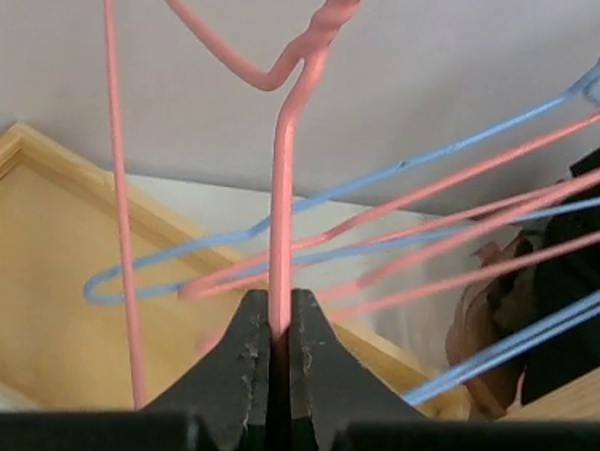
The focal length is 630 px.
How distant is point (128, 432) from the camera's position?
0.034 metres

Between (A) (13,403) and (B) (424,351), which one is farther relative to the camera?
(B) (424,351)

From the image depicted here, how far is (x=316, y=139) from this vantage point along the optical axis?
0.712 m

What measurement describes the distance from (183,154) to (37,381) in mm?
291

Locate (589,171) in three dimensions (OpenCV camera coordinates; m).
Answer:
(0.312, -0.058, 0.677)

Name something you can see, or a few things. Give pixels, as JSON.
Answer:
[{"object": "hanger", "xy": [285, 146]}]

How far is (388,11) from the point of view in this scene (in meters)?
0.571

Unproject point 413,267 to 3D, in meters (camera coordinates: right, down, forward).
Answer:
(0.143, 0.054, 0.793)

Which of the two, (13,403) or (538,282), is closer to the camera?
(13,403)

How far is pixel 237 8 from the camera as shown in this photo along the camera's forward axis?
21.80 inches

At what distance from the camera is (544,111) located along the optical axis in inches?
27.00

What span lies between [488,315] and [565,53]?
0.296m

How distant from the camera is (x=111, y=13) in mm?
531

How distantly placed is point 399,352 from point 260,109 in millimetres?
298

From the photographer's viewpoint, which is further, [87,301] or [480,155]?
[480,155]

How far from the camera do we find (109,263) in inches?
25.52

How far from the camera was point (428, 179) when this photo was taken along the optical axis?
0.791 metres

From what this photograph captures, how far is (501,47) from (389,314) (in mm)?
321
